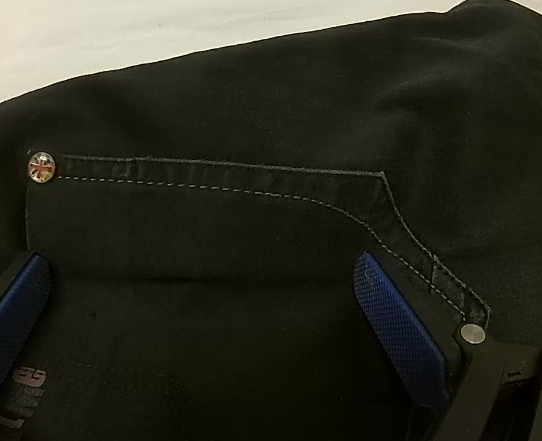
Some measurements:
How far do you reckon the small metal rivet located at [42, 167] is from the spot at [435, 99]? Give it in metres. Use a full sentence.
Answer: The real-world distance between the small metal rivet located at [42, 167] and the spot at [435, 99] is approximately 0.142 m.
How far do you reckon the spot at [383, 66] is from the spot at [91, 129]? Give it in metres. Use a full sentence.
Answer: The real-world distance between the spot at [383, 66] and the spot at [91, 129] is approximately 0.115 m.
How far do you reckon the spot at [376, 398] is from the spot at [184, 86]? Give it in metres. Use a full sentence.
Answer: The real-world distance between the spot at [376, 398] and the spot at [184, 86] is approximately 0.119 m.
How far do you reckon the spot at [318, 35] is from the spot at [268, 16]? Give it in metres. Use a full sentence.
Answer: The real-world distance between the spot at [318, 35] and the spot at [268, 16] is approximately 0.047 m.
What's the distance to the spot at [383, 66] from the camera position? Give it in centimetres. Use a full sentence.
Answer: The spot at [383, 66] sits 13.8 cm from the camera.
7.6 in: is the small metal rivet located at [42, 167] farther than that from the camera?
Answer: no
